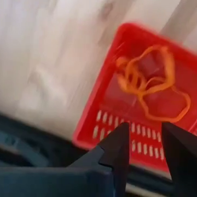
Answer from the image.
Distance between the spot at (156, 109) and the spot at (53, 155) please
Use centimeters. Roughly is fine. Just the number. 13
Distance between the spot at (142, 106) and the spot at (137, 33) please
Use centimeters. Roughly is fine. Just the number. 10
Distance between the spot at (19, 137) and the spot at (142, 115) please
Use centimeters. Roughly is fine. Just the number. 14
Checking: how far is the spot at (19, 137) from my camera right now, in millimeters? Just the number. 213
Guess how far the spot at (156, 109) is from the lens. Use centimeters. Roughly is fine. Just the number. 21
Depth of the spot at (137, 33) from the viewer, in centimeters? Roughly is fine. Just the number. 12
